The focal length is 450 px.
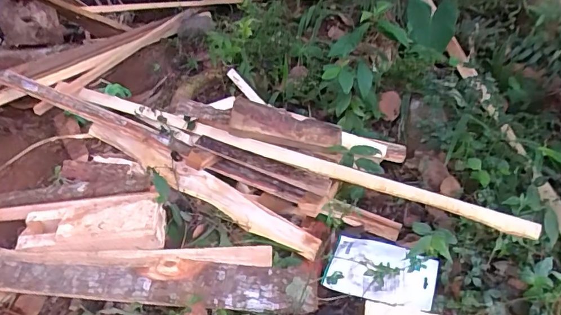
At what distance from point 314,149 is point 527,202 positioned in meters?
0.41

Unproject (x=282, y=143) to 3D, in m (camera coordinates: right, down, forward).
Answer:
(0.004, -0.028, 0.920)

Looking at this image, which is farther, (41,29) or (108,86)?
(41,29)

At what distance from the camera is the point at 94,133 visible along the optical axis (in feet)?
3.65

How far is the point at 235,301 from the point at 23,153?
692 mm

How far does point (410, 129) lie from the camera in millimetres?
1045

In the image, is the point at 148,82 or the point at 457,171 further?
the point at 148,82

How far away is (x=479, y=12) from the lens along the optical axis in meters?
1.81

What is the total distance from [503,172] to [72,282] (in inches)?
32.94

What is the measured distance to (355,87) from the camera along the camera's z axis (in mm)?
1109

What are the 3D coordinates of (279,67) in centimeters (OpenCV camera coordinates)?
(-0.2, -25.7, 129.6)

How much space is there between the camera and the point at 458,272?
82.3cm

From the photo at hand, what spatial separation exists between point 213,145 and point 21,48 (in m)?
0.99

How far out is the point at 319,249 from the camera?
0.84m

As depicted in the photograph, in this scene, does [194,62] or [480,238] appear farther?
[194,62]

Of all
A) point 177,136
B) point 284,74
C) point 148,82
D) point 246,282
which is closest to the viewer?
point 246,282

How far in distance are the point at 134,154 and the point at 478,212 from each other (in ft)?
2.47

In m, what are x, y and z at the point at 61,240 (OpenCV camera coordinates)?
(-0.410, 0.156, 0.847)

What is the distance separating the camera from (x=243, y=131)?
36.60 inches

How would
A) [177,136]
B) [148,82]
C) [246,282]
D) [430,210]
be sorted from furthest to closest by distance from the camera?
[148,82], [177,136], [430,210], [246,282]

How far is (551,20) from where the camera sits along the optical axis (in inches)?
70.83

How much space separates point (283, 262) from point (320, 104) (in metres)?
0.49

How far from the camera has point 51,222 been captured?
0.88m
